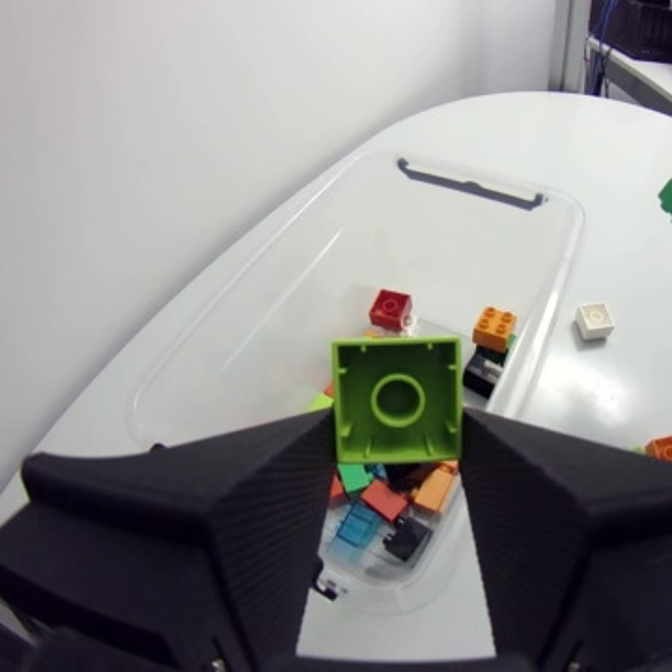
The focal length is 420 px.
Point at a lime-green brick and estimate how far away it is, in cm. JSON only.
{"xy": [398, 396], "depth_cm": 10.7}
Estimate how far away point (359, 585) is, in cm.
14.0
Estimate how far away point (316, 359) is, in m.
0.351
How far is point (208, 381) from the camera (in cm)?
24.6
